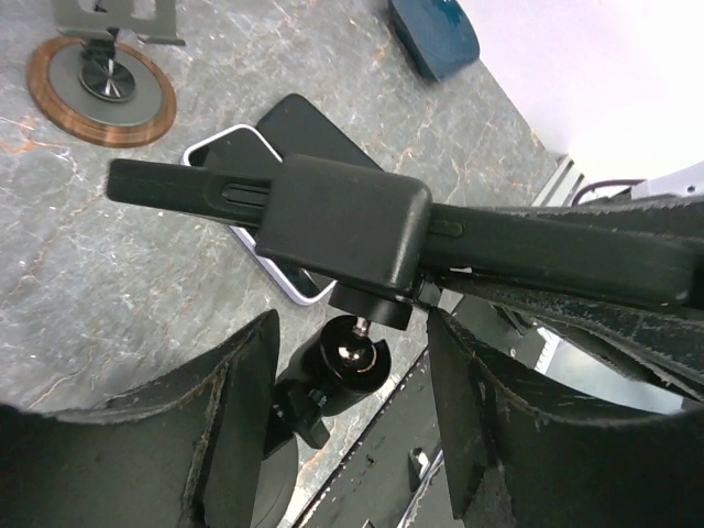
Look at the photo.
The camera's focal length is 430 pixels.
If I'm looking through this camera, how far away is point (571, 298), in cm?
=> 9.9
If I'm looking through this camera, how far away is point (476, 142), in cm?
=> 57.6
If I'm looking through this camera, how far away is point (320, 111), in cm?
=> 42.9
